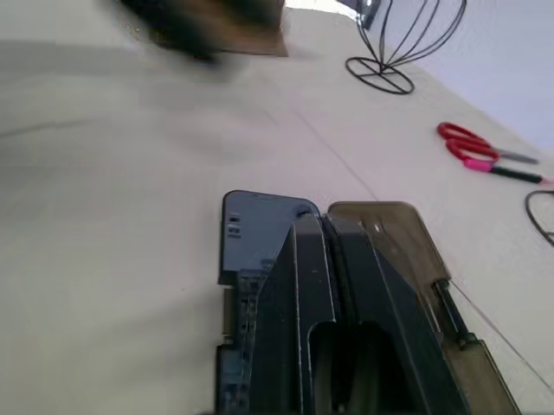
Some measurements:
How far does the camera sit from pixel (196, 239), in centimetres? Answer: 24.3 cm.
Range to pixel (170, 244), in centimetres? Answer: 23.4 cm.
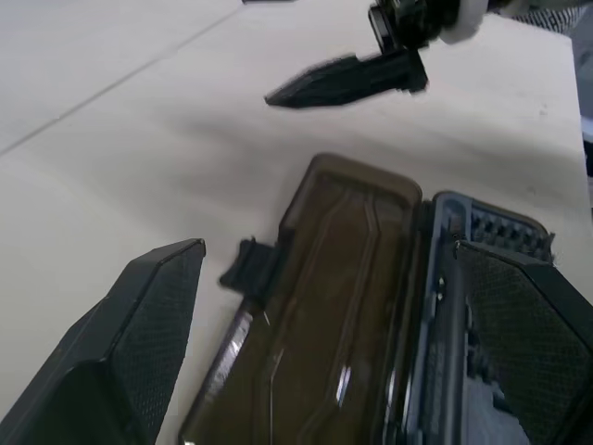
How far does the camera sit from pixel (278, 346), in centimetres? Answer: 18.2 cm.
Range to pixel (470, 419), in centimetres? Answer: 15.9 cm.
